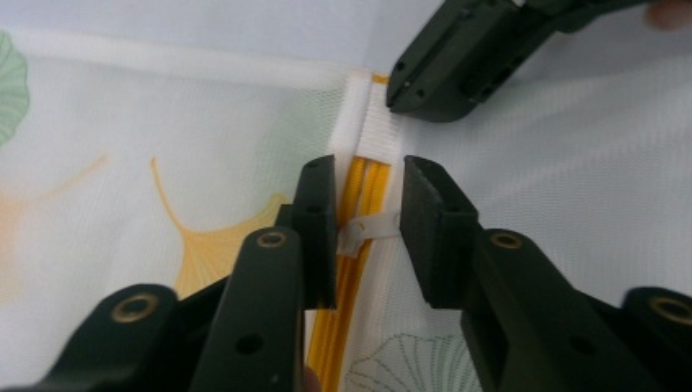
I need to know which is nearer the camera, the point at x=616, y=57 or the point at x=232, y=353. point at x=232, y=353
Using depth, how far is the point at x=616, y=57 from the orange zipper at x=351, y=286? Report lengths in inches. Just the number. 4.4
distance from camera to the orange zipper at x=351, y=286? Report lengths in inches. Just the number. 4.1
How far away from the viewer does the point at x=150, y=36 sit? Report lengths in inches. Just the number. 5.2
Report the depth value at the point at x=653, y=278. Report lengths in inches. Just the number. 3.7
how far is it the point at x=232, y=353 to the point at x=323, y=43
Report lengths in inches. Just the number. 4.4
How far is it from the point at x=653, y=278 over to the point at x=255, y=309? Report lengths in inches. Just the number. 4.1
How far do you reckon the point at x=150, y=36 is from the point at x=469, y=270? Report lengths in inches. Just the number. 5.4
